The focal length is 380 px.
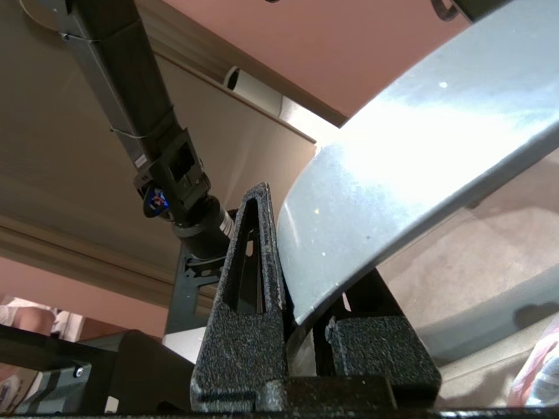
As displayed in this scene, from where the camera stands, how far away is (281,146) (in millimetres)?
1378

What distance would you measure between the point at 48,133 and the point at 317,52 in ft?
2.319

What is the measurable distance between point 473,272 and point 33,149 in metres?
1.013

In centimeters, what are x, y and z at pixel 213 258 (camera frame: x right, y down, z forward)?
(-10.2, 7.7, 57.8)

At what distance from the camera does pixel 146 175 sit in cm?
45.9

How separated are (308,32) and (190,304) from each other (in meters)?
0.435

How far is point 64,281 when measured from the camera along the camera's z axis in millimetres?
852

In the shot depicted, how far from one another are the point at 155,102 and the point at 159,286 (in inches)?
28.33

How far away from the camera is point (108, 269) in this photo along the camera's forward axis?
919 mm

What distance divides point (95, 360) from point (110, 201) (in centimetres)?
80.6

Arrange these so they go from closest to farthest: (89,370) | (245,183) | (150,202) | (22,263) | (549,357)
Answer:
(89,370)
(549,357)
(150,202)
(22,263)
(245,183)

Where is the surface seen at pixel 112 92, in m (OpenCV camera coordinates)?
(-0.168, -0.118, 0.368)

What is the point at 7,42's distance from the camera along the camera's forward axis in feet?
2.811

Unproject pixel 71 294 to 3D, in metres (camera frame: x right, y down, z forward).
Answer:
(-0.513, 0.209, 0.892)

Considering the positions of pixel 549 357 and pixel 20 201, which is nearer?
pixel 549 357

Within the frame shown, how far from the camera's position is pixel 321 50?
1.847 feet

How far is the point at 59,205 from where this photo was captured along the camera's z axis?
891 mm

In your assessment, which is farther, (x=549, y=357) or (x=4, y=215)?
(x=4, y=215)

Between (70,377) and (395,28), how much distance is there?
1.871 feet

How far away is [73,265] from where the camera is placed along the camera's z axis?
842 mm

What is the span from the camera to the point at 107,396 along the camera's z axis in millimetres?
228

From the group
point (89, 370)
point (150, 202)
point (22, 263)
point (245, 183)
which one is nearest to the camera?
point (89, 370)

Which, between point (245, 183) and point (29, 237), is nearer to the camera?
point (29, 237)
